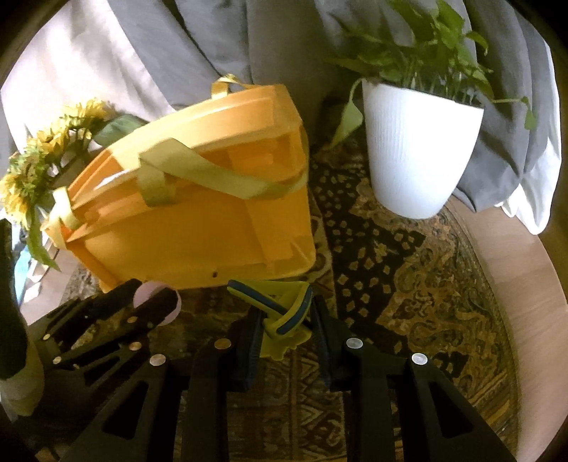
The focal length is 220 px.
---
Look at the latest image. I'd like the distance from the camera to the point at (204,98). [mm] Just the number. 277
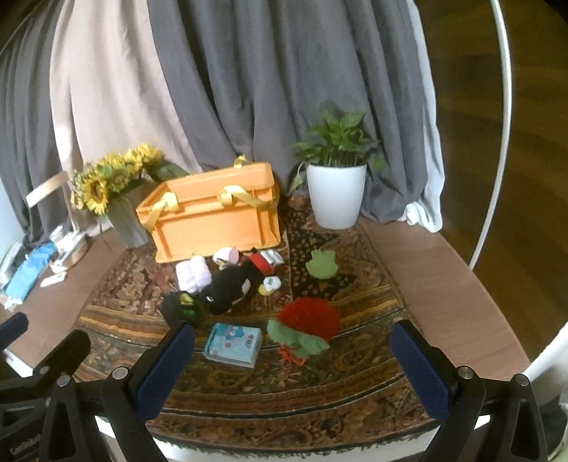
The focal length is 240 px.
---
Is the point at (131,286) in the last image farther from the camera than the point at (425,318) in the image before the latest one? yes
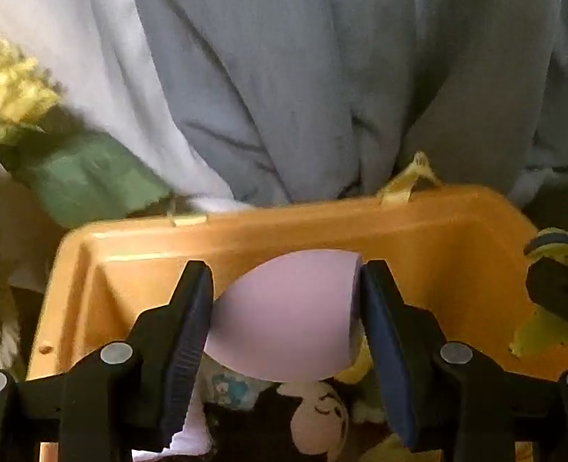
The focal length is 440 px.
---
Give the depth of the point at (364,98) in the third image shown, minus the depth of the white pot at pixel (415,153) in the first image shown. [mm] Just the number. 143
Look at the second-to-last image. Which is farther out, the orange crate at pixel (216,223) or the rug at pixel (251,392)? orange crate
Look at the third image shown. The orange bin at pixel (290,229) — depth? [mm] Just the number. 265
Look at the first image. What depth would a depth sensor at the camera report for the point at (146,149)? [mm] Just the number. 250
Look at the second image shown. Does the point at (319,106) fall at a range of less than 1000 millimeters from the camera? yes
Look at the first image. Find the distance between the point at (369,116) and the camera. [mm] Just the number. 183
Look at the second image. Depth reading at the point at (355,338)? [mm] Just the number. 297
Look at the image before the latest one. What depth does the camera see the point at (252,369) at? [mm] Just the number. 272
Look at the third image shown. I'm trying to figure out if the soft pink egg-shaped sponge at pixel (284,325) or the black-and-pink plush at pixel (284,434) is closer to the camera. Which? soft pink egg-shaped sponge
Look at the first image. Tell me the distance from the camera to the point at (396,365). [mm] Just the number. 64
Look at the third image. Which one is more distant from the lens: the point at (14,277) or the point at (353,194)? point at (353,194)
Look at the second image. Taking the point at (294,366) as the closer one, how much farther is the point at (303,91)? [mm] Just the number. 291
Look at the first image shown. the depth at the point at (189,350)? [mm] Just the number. 174
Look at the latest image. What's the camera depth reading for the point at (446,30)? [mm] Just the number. 277
